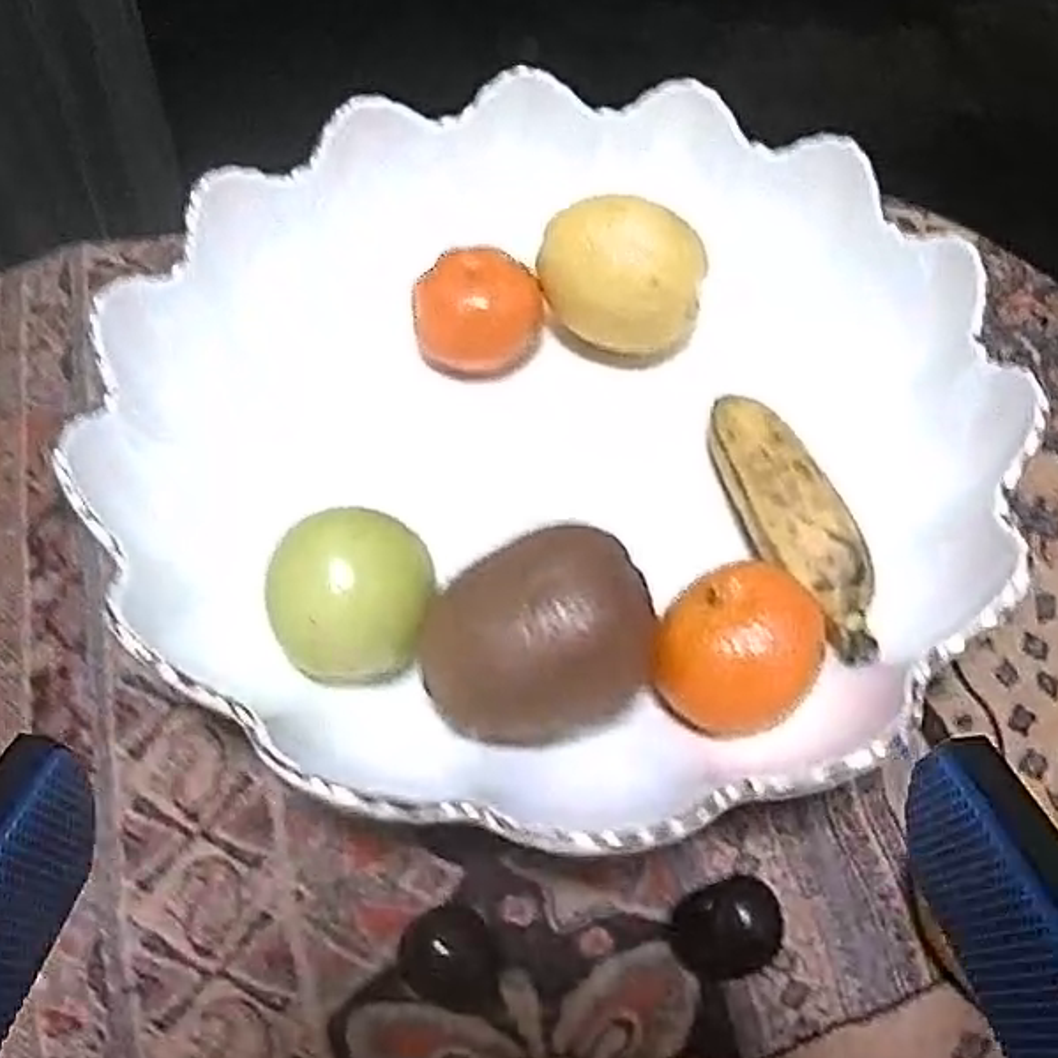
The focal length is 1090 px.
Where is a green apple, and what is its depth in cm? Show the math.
Position in the image: (345, 594)
Edge pixels: (317, 682), (374, 511)
Apparent size = √((374 − 317)² + (682 − 511)²) = 180 px
True size ≈ 5.0 cm
Distance = focal length × true size ÷ apparent size = 1090 × 5.0 ÷ 180 = 30.3 cm
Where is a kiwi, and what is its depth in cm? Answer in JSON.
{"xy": [536, 636], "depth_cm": 27.0}
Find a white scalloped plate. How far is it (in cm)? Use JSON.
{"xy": [196, 398], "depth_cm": 34.6}
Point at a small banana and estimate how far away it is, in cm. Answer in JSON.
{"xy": [793, 498], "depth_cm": 31.5}
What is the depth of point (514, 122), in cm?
40.0
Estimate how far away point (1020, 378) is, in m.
0.30
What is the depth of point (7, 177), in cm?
59.9
